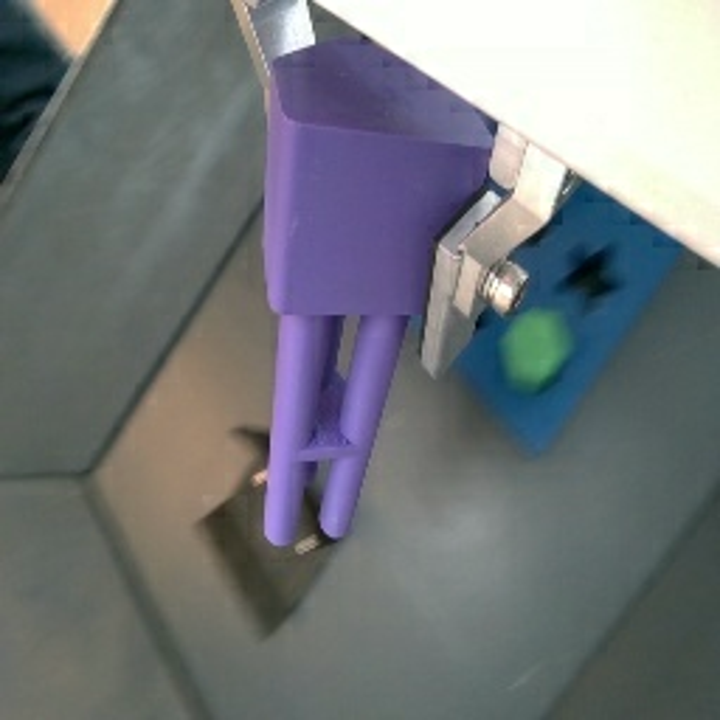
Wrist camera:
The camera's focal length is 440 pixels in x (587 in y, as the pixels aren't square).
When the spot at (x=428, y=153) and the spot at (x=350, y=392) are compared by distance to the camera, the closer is the spot at (x=428, y=153).
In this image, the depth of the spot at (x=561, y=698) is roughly thirty-seven centimetres.
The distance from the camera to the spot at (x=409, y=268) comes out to fourteen centimetres.
